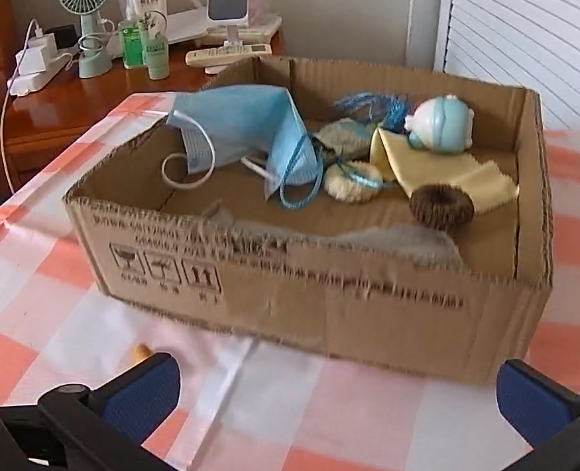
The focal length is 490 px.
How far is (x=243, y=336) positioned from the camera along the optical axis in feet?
0.888

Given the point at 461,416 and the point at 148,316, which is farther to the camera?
the point at 148,316

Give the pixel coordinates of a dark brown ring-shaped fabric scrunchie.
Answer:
(442, 205)

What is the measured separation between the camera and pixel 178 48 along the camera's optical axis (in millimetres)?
835

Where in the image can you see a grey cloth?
[411,242]

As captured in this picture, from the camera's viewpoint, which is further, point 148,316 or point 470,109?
point 470,109

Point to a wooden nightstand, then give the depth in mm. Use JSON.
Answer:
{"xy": [91, 97], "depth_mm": 711}

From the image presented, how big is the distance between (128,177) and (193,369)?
0.130 m

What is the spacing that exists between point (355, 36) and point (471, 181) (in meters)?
0.750

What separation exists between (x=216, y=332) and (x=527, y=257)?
7.01 inches

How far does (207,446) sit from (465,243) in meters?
0.194

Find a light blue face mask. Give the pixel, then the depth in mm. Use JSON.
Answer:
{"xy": [250, 123], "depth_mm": 364}

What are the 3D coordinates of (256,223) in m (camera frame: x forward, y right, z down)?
(0.312, -0.021, -0.008)

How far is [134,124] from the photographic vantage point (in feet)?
1.609

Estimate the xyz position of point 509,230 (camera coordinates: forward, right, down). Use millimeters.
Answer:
(303, 144, -4)

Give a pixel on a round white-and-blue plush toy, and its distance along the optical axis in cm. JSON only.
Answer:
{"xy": [442, 126], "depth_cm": 36.3}

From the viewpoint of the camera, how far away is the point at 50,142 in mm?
632

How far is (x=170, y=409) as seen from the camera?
128 mm

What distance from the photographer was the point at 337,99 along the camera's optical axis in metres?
0.429

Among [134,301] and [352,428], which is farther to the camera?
[134,301]

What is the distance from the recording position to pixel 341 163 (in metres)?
0.349

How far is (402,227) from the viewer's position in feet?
0.947
